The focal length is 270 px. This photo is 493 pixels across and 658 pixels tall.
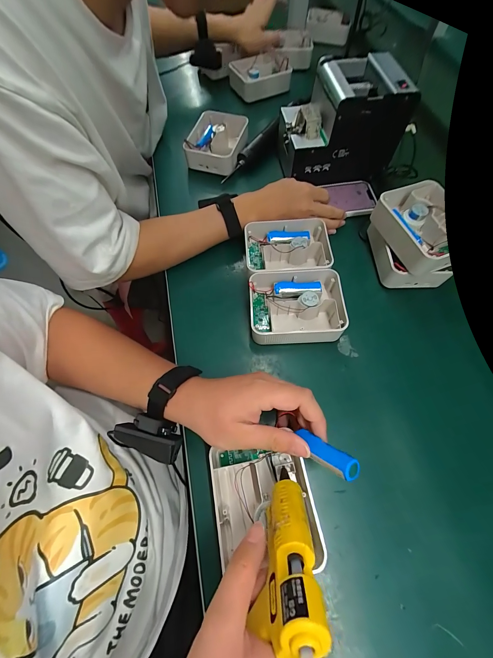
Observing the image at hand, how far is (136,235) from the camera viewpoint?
38.8 cm

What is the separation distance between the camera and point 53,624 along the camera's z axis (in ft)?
0.788

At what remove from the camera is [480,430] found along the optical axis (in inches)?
13.30

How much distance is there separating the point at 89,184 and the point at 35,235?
3.29 inches

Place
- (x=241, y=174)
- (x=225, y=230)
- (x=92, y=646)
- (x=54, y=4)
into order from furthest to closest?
(x=241, y=174) > (x=225, y=230) > (x=92, y=646) > (x=54, y=4)

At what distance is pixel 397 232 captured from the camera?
379mm

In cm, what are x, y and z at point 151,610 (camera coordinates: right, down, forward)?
(-10.9, 32.1, 30.8)

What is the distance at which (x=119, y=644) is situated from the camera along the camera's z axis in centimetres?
29.1

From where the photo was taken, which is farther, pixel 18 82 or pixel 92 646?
pixel 92 646

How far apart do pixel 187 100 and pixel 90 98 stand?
18.66 inches

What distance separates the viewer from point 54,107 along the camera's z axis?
242 millimetres

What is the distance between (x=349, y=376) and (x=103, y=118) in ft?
1.552

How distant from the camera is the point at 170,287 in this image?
18.16 inches

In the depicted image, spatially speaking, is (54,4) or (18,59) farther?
(54,4)

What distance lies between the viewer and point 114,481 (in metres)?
0.307

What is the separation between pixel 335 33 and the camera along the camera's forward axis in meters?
0.773

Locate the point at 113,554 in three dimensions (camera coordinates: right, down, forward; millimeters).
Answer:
(-142, 239, 287)

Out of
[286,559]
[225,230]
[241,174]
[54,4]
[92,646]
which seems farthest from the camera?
[241,174]

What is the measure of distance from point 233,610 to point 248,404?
0.468ft

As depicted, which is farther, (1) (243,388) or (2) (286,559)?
(1) (243,388)

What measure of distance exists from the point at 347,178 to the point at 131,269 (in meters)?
0.417

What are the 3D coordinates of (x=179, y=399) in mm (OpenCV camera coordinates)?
(-71, 74, 287)

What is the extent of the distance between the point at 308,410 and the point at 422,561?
21.3cm
